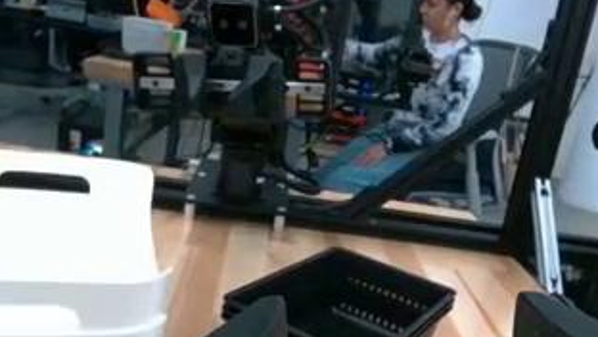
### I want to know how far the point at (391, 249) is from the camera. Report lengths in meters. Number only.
0.738

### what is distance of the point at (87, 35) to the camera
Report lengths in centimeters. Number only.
393.0

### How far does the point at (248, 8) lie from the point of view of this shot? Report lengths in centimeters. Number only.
58.7

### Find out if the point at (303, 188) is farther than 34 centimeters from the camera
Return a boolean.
true

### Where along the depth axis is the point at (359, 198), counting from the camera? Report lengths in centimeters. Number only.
78.3

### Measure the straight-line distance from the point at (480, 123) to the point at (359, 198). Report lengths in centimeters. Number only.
17.6

